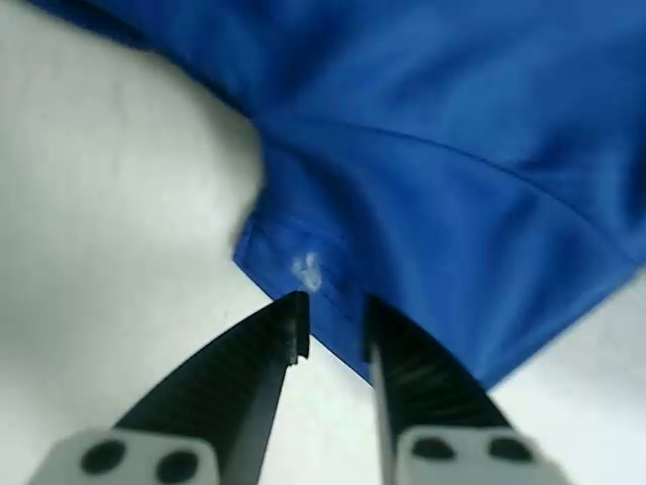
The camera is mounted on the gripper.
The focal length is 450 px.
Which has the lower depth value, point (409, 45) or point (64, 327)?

I'd say point (409, 45).

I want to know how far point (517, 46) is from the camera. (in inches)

Around 5.7 inches.

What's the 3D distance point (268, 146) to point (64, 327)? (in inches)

It comes to 4.2 inches.

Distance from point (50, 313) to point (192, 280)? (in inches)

Around 2.2 inches, point to point.

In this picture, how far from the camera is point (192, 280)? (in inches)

Roughly 6.7 inches.

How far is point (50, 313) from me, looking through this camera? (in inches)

6.8 inches from the camera.

